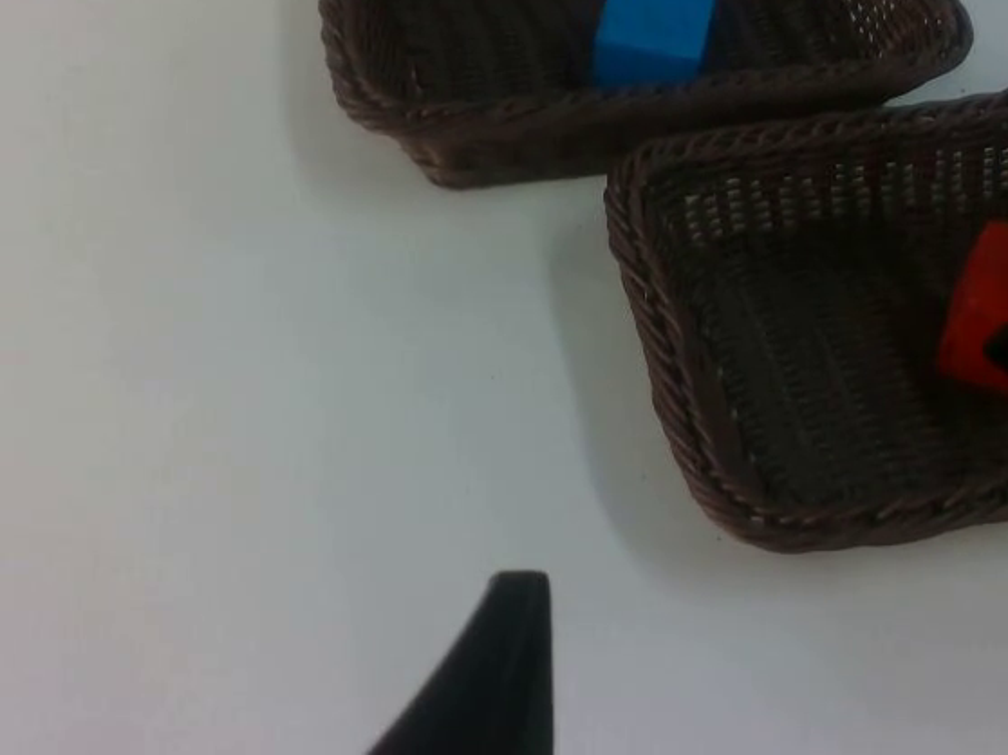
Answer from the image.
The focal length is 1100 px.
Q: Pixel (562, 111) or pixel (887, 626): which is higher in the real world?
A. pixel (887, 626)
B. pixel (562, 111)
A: B
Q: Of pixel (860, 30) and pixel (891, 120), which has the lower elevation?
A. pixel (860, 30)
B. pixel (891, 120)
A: A
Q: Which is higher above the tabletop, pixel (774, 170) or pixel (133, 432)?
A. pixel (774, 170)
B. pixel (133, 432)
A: A
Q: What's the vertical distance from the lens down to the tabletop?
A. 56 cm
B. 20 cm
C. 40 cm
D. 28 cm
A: C
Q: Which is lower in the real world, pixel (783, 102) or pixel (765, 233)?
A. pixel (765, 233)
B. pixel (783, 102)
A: A
